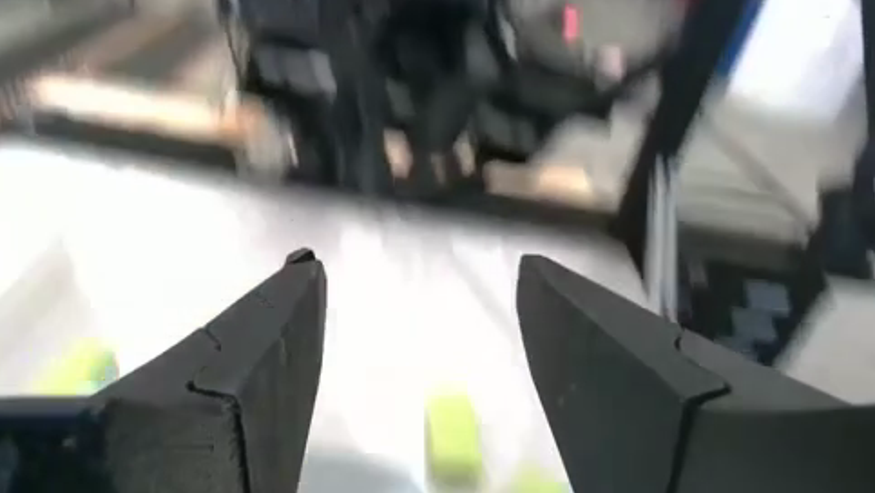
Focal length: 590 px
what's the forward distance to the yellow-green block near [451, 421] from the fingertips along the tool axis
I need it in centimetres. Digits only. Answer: 22.3
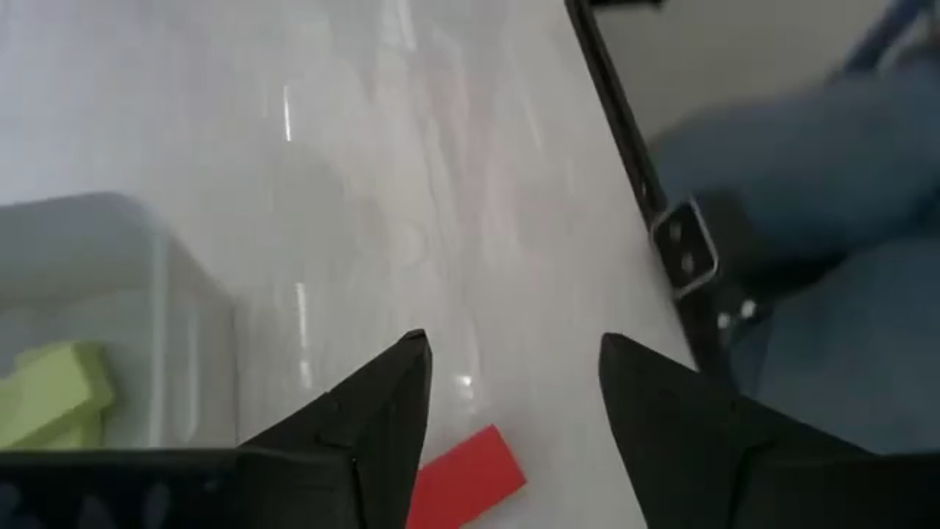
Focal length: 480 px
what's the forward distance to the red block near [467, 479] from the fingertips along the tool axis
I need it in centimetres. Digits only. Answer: 7.4
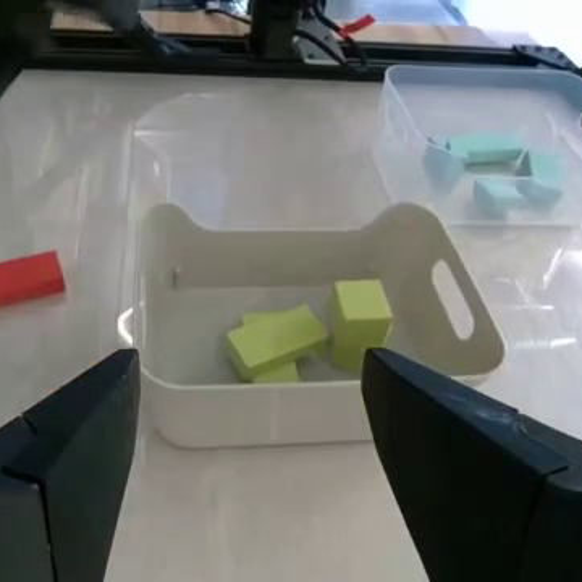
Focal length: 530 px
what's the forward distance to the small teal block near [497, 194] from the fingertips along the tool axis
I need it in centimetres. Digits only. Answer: 33.7
